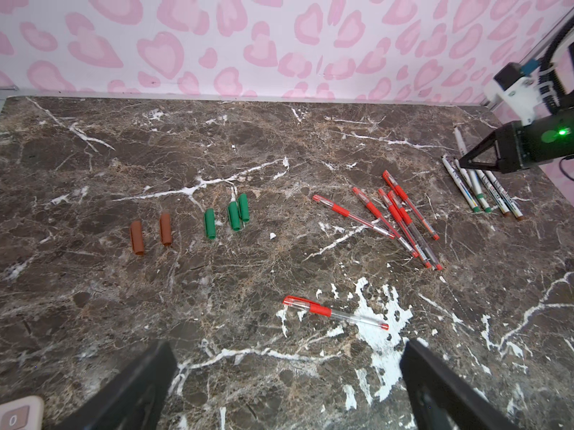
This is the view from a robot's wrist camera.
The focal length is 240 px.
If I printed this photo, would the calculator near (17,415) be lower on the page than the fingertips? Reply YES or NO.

YES

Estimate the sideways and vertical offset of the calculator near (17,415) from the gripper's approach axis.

Left: 23.6 centimetres / down: 15.7 centimetres

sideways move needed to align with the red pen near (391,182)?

Right: 21.1 centimetres

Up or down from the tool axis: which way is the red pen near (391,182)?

Down

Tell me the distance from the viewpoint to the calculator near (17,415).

21.4 centimetres

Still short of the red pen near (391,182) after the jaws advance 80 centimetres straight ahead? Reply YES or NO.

NO

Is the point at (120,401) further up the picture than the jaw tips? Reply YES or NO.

NO

